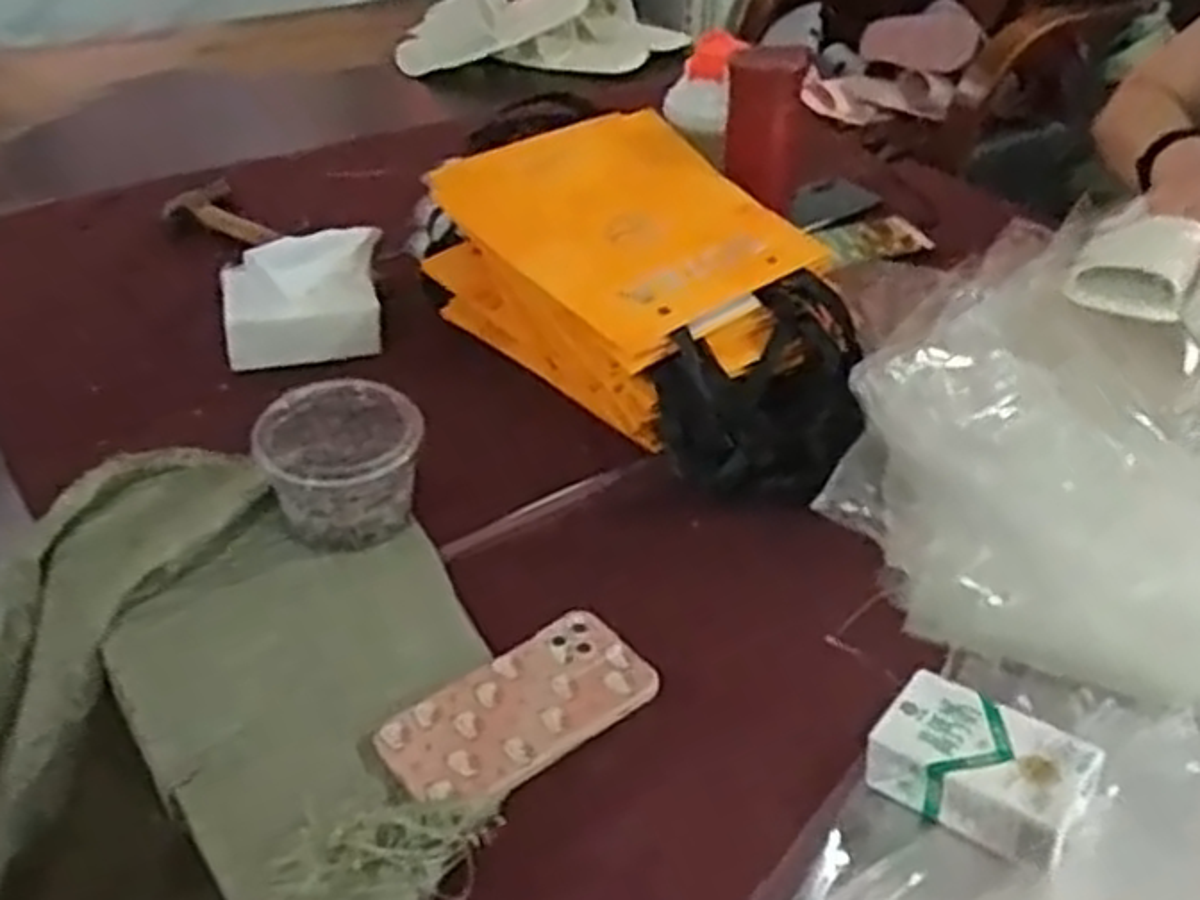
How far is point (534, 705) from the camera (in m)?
0.691
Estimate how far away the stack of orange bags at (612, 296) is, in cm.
99.5
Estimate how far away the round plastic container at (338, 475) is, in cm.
82.9
